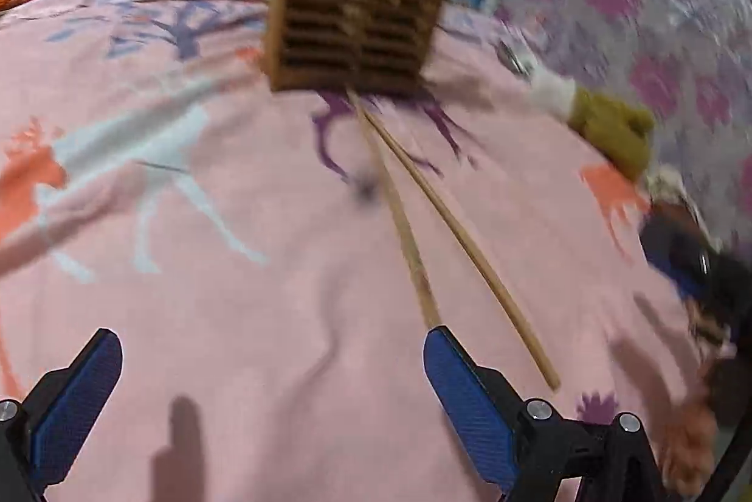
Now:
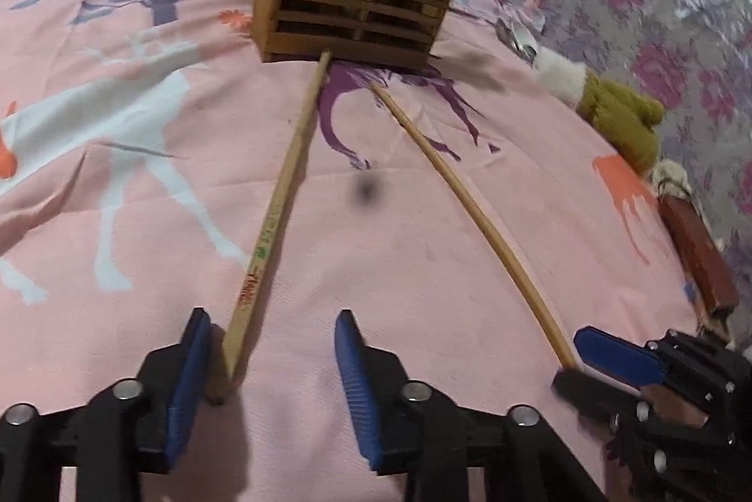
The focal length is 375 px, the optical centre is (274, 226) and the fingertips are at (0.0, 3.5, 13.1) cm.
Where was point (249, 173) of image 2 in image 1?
[257, 187]
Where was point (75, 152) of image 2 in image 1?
[115, 169]
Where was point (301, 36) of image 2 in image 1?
[305, 70]
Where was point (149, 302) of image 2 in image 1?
[174, 282]
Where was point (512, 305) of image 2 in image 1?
[481, 299]
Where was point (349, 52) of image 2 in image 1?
[348, 82]
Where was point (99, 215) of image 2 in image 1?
[136, 217]
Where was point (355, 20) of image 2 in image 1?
[351, 54]
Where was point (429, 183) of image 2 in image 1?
[410, 195]
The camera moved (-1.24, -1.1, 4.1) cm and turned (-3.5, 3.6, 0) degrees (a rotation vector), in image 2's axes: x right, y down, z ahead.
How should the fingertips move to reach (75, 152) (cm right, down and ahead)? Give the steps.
In image 1: (115, 169)
Lens distortion: too large to triangulate
Depth by eye ≈ 15.7 cm
Right of the camera ≈ -9.4 cm
Down from the camera ≈ -3.5 cm
From the fingertips = (right, down, depth) - fingertips = (-9.4, -3.5, 15.7) - (0.0, 3.5, 13.1) = (-9.4, -7.0, 2.6) cm
Is that point where the fingertips would close? no
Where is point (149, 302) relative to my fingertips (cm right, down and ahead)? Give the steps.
In image 1: (174, 282)
Lens distortion: small
Without the rotation = (174, 282) rotated by (3.5, -3.6, 0) degrees = (149, 260)
Parallax in y = 260 - 302 = -42 px
Pixels from centre = 260 - 226 = 34 px
Depth = (focal length × move down - pixels from centre × move ahead) / parallax = (375 × (-1.1) - 34 × 4.1) / (-42) = (-412.5 - 139.4) / (-42) = -551.9 / (-42) = 13.1 cm
Right of the camera ≈ -4.6 cm
Down from the camera ≈ 2.8 cm
From the fingertips = (right, down, depth) - fingertips = (-4.6, 2.8, 13.1) - (0.0, 3.5, 13.1) = (-4.6, -0.7, 0.0) cm
Is that point where the fingertips would close? maybe
